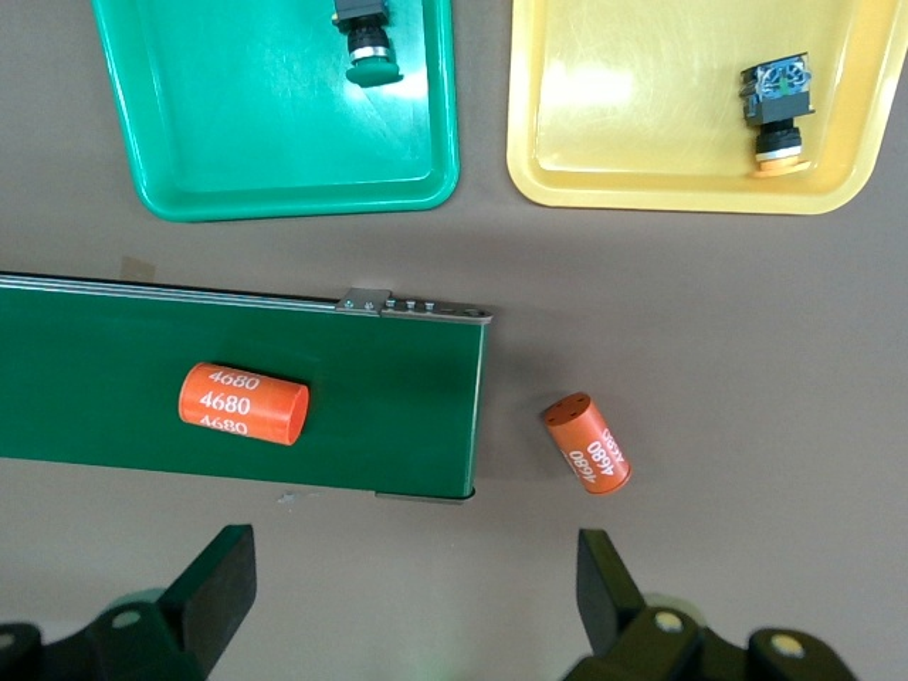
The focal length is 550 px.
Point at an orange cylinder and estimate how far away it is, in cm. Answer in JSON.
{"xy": [222, 397], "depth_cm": 40.5}
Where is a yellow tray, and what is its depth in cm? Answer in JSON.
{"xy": [626, 119], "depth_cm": 41.4}
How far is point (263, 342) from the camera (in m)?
0.41
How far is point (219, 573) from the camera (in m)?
0.13
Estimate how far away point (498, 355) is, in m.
0.48
